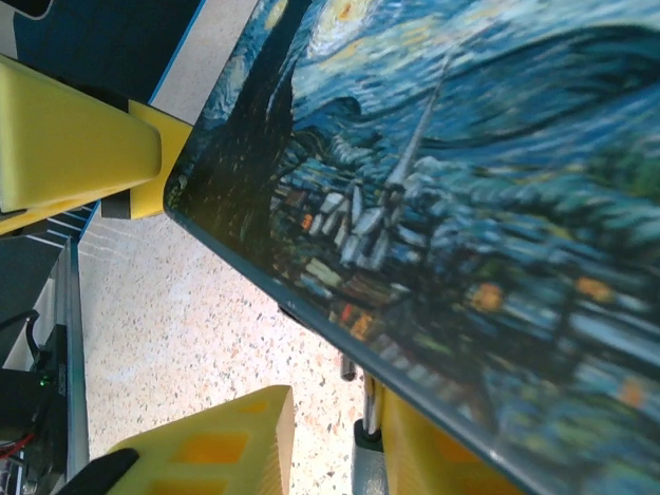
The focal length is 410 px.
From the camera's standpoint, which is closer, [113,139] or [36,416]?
[113,139]

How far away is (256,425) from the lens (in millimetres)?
71

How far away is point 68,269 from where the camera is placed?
571 mm

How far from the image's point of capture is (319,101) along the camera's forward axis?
0.084 m

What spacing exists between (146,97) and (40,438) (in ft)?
1.541

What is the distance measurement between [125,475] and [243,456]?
0.017m

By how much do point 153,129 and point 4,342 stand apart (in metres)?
0.754

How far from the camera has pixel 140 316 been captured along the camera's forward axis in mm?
321

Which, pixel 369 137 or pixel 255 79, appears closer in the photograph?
pixel 369 137

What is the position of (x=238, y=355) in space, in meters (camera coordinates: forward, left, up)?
(0.210, 0.047, -0.055)

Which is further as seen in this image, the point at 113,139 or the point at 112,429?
the point at 112,429

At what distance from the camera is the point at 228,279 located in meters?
0.244

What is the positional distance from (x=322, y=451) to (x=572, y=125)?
0.459ft

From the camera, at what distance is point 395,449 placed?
7.8 cm

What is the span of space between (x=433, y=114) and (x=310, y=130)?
2.9 centimetres

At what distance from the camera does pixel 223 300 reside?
239 mm

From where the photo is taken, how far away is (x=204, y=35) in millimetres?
478

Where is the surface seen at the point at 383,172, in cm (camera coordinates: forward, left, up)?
(6.4, -0.8, 1.2)

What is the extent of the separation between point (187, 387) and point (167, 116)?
0.148m

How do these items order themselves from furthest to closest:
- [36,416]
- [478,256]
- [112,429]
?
1. [36,416]
2. [112,429]
3. [478,256]

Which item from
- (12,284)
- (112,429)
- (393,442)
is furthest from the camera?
(12,284)

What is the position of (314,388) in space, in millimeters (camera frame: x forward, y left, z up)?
(165, 6, -57)

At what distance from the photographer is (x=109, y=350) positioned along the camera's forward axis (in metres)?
0.346
